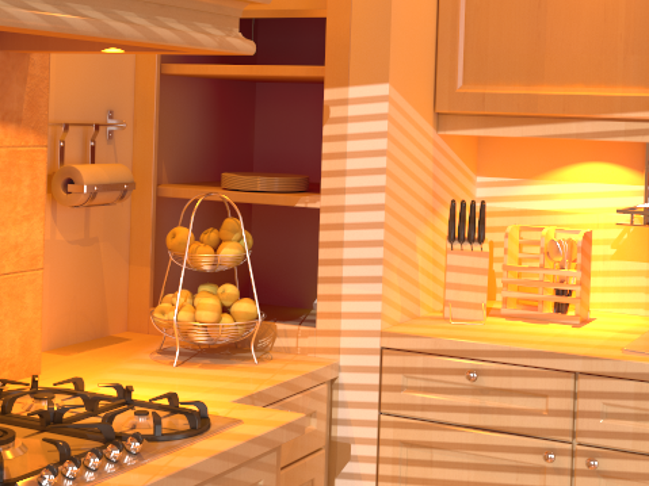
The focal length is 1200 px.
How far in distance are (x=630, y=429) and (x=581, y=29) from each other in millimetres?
912

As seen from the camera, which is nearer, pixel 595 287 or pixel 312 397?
pixel 312 397

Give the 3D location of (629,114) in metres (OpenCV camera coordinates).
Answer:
(0.69, -0.29, 2.71)

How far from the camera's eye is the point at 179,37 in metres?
1.96

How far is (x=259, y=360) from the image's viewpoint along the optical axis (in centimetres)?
276

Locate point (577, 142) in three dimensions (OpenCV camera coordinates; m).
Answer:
(0.66, -0.26, 3.10)

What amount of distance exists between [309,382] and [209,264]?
34 cm

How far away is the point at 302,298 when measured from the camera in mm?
3514

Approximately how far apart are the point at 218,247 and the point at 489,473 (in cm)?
78

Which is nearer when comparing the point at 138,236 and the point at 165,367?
the point at 165,367

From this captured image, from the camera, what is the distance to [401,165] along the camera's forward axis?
2779 millimetres

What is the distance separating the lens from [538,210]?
10.4ft

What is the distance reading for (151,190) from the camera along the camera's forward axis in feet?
9.85

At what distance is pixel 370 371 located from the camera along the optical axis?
2.76m

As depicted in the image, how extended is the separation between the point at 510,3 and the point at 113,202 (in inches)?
41.3

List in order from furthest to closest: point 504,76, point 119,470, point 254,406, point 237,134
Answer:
point 237,134
point 504,76
point 254,406
point 119,470

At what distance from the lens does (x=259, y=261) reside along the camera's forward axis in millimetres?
3570

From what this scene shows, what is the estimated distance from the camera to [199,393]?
243 centimetres

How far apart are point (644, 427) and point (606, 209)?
2.48 feet

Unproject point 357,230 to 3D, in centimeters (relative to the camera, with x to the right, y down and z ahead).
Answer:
(7, -3, 275)

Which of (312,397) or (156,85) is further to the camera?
(156,85)

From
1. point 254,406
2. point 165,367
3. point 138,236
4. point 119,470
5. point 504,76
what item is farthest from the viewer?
point 138,236

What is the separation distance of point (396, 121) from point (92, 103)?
28.8 inches
